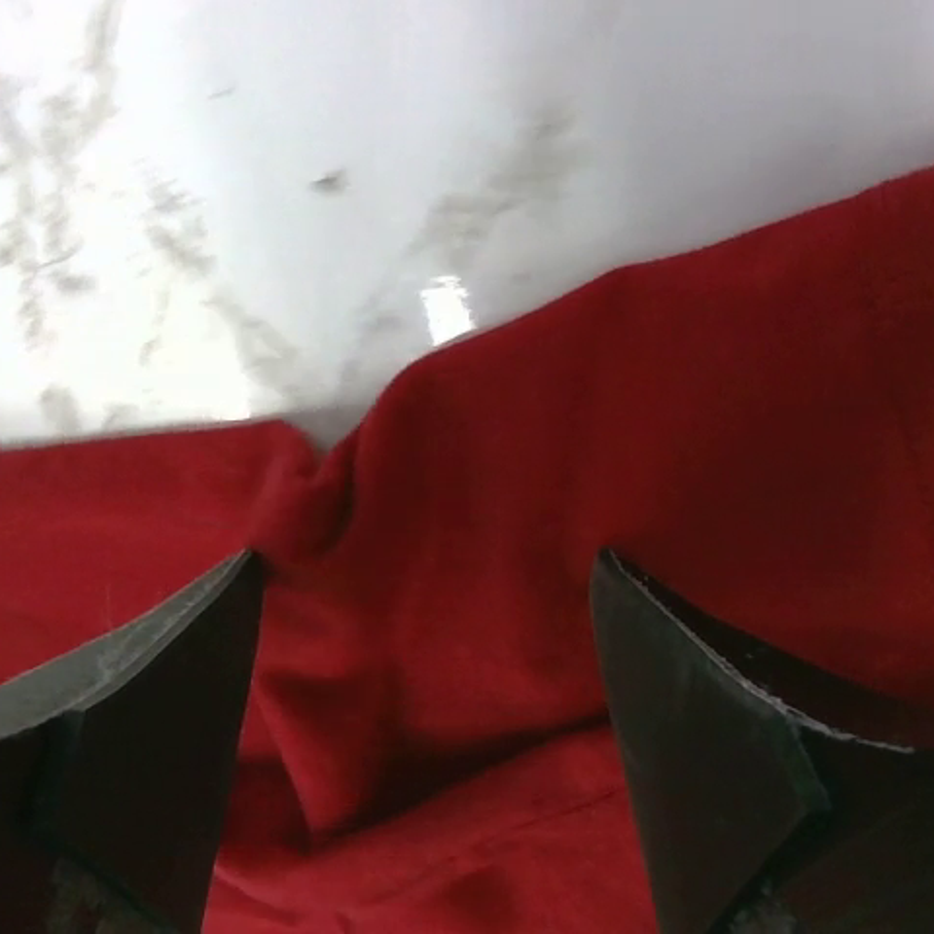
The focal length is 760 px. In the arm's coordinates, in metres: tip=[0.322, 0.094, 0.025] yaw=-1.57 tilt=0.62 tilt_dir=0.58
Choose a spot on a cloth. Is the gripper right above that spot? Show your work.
Cloth: at (798, 417)
Going straight down, the gripper lands at: (437, 558)
Offset right in the image ≈ 0.062 m
Offset up in the image ≈ 0.036 m
Image right, in the arm's axes = (cos(yaw), sin(yaw)) = (cos(-1.57), sin(-1.57)) = (0.001, -1.000)
Image up, in the arm's axes = (-sin(yaw), cos(yaw)) = (1.000, 0.001)
Move = offset right * image right + offset up * image up = 0.062 * (0.001, -1.000) + 0.036 * (1.000, 0.001) = (0.036, -0.062) m
Target = tip + move = (0.322, 0.094) + (0.036, -0.062) = (0.358, 0.032) m
Distance to move = sqrt(0.036^2 + (-0.062)^2) = 0.072 m
Lined up (within 0.02 m)? 0.072 >= 0.02, so no
